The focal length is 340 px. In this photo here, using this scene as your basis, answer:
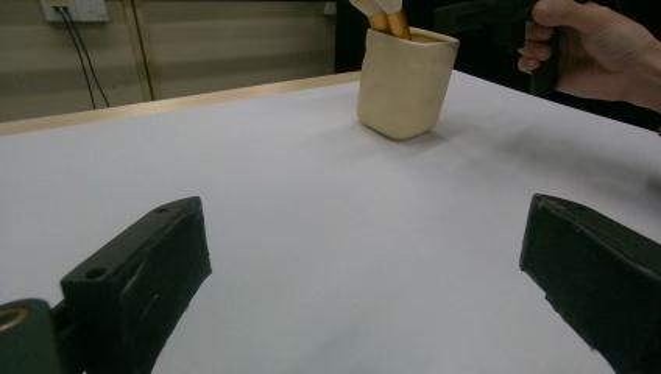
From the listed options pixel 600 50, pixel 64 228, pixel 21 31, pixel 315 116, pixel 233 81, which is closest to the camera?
pixel 64 228

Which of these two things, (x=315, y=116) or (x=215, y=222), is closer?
(x=215, y=222)

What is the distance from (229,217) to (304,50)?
1.638 m

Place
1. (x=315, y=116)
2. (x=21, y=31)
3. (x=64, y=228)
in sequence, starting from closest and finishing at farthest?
1. (x=64, y=228)
2. (x=315, y=116)
3. (x=21, y=31)

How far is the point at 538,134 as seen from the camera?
17.52 inches

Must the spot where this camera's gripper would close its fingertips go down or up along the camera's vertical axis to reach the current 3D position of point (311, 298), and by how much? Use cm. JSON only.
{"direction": "down", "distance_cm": 5.9}

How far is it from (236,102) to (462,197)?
0.306m

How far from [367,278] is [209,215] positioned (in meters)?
0.126

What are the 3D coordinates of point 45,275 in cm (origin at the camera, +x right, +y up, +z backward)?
(-16.7, -5.1, -19.7)

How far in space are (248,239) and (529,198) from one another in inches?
10.12

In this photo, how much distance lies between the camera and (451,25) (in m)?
0.330

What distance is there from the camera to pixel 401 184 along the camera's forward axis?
31.5 cm

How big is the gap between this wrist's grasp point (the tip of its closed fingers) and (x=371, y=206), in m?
0.170

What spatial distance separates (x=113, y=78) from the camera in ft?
4.104

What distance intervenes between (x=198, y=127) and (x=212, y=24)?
1232mm

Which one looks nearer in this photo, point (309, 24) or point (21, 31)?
point (21, 31)

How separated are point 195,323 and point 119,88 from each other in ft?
4.594

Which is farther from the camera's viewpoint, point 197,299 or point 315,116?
point 315,116

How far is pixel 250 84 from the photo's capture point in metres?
1.624

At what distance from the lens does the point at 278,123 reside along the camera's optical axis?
0.400m

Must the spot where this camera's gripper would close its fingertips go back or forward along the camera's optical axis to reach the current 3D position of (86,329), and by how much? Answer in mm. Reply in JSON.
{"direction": "back", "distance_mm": 59}

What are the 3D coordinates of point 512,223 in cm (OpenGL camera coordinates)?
(15.1, -3.0, -28.1)

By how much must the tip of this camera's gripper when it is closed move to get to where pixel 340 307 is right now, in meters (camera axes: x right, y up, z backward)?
(-0.004, -0.063, -0.084)

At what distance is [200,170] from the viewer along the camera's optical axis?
0.996 ft

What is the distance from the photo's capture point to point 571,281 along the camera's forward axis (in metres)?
0.080

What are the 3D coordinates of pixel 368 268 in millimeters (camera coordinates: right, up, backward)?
(25, -54, -225)

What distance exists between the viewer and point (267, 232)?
0.244m
